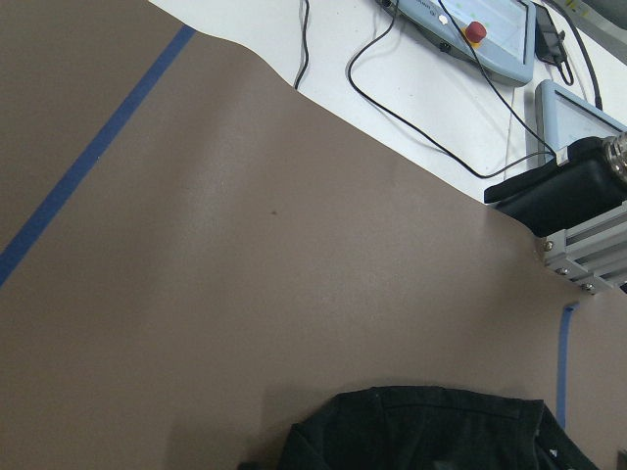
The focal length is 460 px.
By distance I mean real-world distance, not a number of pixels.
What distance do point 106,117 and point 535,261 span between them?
37.8cm

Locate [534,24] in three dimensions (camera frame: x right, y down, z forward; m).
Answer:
(0.375, -0.363, 0.773)

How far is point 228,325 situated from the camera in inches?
11.06

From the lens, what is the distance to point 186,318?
27.2 cm

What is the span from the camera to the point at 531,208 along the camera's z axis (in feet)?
1.461

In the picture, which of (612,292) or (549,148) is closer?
(612,292)

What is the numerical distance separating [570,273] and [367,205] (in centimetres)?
21.0

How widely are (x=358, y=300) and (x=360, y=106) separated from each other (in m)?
0.314

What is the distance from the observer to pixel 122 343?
25.2 centimetres

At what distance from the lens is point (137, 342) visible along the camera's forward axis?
25.5 centimetres

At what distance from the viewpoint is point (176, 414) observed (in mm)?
249

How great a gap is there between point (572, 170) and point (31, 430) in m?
0.439

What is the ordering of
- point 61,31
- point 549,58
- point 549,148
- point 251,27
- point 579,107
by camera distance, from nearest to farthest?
1. point 61,31
2. point 251,27
3. point 549,148
4. point 579,107
5. point 549,58

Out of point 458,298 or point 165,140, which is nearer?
point 165,140

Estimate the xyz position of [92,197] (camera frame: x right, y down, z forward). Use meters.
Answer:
(-0.134, -0.025, 0.276)

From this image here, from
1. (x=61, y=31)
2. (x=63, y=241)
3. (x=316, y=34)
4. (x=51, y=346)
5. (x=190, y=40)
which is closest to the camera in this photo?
(x=51, y=346)

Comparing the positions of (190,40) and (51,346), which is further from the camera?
(190,40)

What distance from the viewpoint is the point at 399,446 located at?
11.60 inches

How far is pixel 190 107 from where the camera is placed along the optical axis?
1.086 feet

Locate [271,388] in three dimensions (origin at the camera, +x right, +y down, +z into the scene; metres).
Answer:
(-0.026, 0.092, 0.277)

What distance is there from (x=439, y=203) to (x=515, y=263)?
0.091 m

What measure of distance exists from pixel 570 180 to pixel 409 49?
33.9 cm

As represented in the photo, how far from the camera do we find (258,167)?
0.335m
